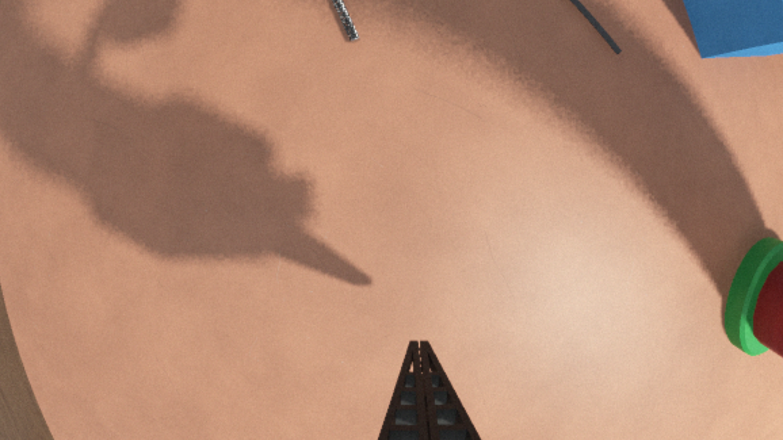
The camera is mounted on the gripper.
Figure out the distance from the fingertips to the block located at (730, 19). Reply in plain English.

The distance from the fingertips to the block located at (730, 19) is 24 centimeters.

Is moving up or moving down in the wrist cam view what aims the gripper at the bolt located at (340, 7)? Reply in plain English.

In the gripper's camera frame, the direction toward the bolt located at (340, 7) is up.

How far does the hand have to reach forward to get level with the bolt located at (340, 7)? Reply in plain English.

Measured along the approach axis, the fingertips are short of the bolt located at (340, 7) by 4 centimeters.

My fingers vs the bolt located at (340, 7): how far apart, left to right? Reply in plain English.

The left/right gap between the gripper fingers and the bolt located at (340, 7) measures 4 centimeters left.

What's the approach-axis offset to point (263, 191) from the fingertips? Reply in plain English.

The gripper's remaining advance to be level with point (263, 191) is 4 centimeters.

